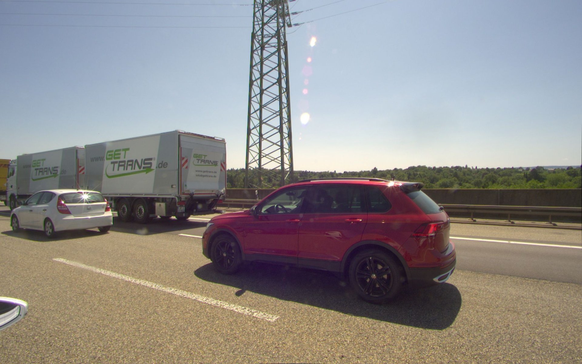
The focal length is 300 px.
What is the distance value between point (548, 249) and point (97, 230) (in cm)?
1382

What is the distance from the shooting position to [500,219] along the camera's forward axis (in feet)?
42.9

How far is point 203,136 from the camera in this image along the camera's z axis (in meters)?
12.4

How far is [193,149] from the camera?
1185 centimetres

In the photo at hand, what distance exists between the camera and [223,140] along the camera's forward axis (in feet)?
44.0

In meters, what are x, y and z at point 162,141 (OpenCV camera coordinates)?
(-5.14, -1.76, 11.87)

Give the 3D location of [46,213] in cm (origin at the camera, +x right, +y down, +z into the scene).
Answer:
(-767, 77, 933)

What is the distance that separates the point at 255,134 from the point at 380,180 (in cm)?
4484

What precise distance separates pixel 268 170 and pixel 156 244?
45.5 metres

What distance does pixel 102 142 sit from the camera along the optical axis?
1426cm

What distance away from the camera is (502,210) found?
12332mm

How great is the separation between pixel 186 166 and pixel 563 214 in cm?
1452

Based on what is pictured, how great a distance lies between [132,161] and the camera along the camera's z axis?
13012 millimetres

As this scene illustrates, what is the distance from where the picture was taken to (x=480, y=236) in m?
9.53

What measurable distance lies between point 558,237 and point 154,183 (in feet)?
47.3

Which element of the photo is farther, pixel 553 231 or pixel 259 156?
pixel 259 156

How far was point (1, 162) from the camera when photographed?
26416 mm

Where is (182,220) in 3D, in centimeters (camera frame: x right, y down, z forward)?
(-523, 150, 1433)

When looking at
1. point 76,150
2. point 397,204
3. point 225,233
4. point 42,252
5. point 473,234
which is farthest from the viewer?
point 76,150

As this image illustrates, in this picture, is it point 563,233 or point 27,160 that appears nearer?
point 563,233

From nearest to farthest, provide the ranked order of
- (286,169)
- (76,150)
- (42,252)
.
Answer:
(42,252) < (76,150) < (286,169)

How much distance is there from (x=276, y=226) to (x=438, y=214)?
2.30 meters

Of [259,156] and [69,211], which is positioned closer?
[69,211]
